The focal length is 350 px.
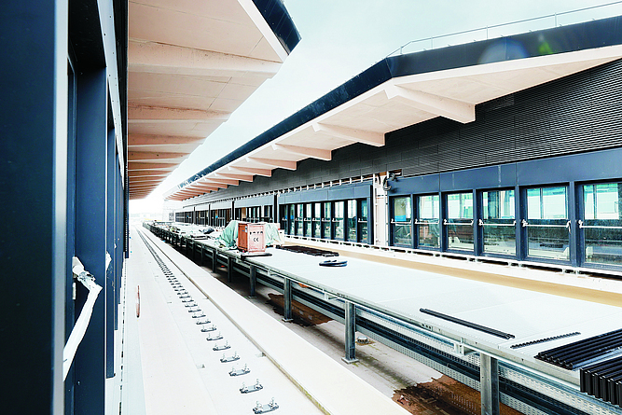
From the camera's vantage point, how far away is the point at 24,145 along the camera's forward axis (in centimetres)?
41

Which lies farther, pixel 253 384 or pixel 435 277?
pixel 435 277

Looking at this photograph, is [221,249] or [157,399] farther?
[221,249]

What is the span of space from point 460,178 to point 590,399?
268 inches

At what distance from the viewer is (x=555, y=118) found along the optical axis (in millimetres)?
6367

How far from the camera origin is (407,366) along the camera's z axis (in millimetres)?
3996

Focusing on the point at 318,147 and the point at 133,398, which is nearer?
the point at 133,398

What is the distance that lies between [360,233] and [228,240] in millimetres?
5302

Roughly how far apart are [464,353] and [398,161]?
8184 mm

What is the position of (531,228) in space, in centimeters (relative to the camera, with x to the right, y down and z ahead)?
(423, 41, 666)

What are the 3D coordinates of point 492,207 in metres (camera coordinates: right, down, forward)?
(3.90, 0.00, 7.45)

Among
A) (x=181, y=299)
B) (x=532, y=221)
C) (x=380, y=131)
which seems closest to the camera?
(x=181, y=299)

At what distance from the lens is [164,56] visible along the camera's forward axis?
11.8 feet

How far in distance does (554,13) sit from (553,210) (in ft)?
10.8

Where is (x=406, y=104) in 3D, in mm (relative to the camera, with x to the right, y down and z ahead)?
(2150, -2319, 7848)

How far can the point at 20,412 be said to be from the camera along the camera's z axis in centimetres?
42

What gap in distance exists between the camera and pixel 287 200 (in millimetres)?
16500

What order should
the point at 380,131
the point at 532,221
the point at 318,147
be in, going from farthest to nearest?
the point at 318,147
the point at 380,131
the point at 532,221

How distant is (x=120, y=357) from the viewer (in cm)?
193

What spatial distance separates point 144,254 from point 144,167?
4.29 metres

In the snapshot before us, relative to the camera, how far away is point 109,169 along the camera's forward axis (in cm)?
238

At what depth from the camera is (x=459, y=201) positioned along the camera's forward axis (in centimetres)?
823

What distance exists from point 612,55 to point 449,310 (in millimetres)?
5456
